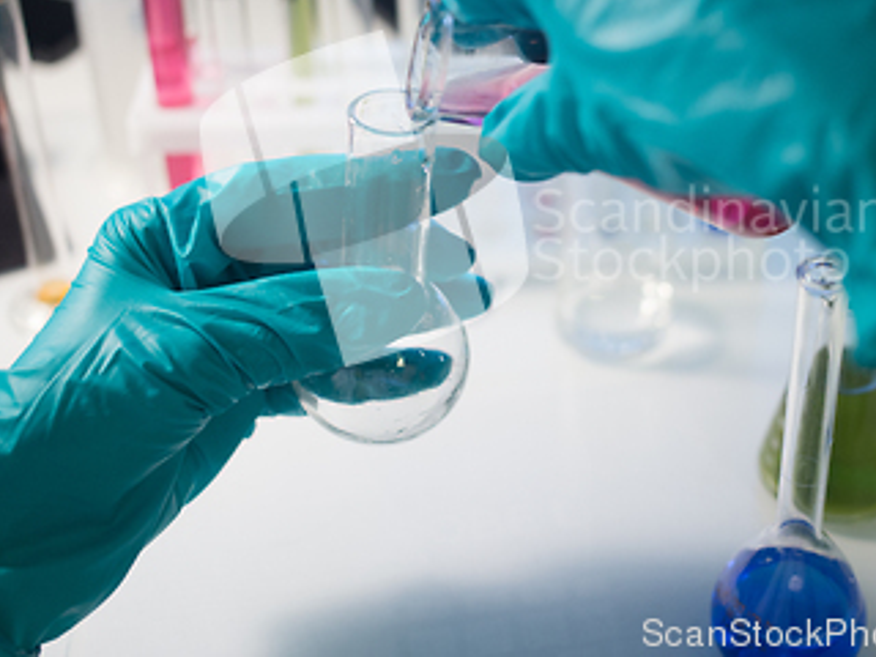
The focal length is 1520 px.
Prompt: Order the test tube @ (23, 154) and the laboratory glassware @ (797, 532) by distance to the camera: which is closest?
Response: the laboratory glassware

